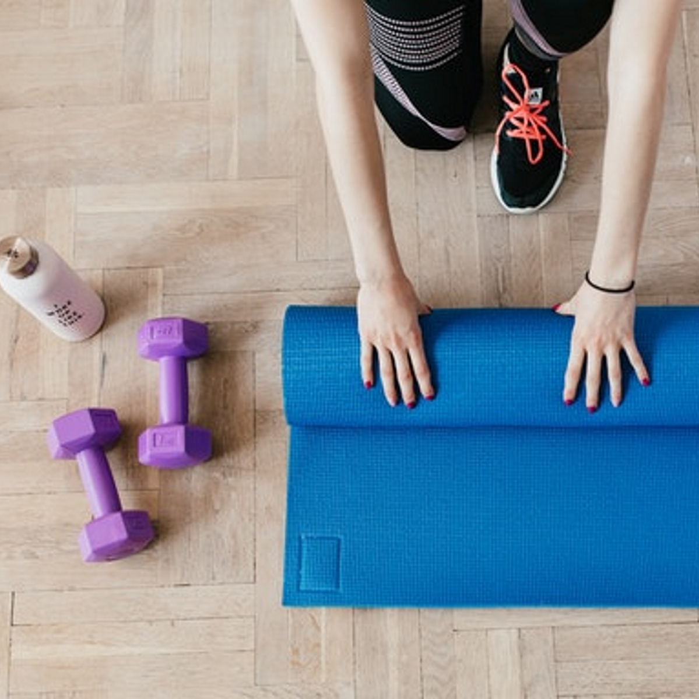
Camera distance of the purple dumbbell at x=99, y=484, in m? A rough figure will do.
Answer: Estimated at 1.78 meters.
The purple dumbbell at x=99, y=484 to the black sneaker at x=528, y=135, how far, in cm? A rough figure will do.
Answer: Just about 70 centimeters.
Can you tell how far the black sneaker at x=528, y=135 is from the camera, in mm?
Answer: It's roughly 1877 millimeters from the lens.
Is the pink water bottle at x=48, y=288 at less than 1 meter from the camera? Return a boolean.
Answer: false
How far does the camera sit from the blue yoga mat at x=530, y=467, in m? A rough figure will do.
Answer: It's 1.80 meters away.
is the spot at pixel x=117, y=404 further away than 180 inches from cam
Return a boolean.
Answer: false
